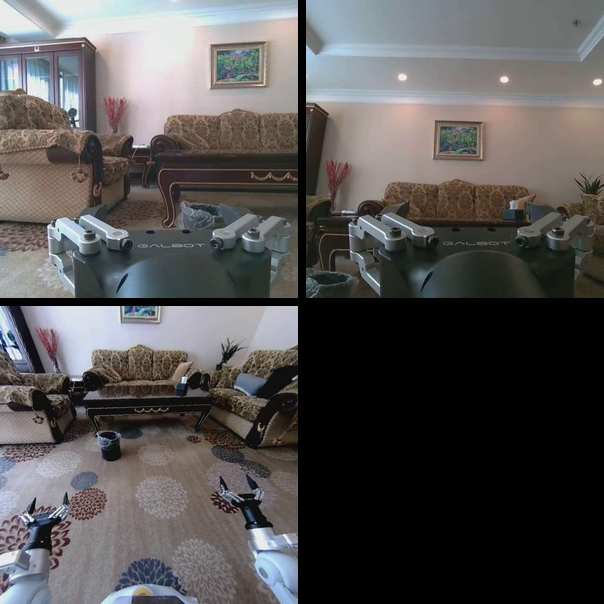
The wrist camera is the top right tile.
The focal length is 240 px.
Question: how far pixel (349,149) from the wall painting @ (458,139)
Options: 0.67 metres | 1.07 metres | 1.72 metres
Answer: 1.72 metres

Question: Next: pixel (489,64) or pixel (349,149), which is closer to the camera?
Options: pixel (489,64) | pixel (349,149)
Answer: pixel (489,64)

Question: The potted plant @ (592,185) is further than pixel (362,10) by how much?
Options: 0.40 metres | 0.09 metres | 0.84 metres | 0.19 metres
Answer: 0.84 metres

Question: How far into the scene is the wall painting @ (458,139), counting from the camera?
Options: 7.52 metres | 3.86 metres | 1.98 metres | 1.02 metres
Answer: 3.86 metres

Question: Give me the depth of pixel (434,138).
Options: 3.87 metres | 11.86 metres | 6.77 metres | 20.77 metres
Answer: 3.87 metres

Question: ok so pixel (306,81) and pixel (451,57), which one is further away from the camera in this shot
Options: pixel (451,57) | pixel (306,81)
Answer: pixel (306,81)

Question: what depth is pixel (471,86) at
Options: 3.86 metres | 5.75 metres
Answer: 3.86 metres

